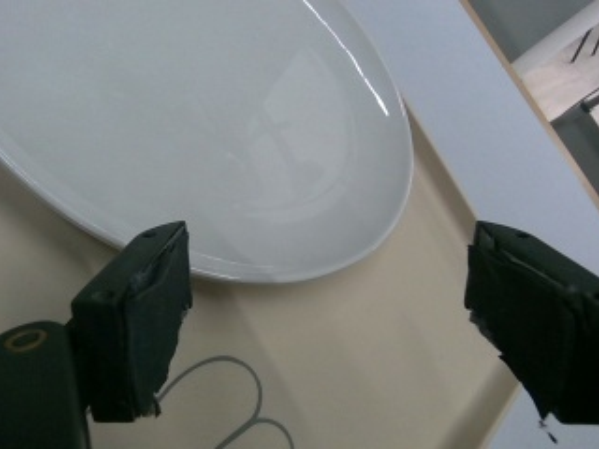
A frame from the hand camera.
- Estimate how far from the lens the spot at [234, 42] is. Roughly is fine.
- approx. 0.20 m
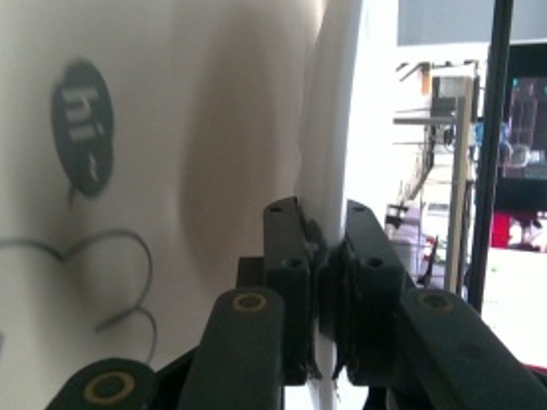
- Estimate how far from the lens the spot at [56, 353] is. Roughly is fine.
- approx. 0.10 m
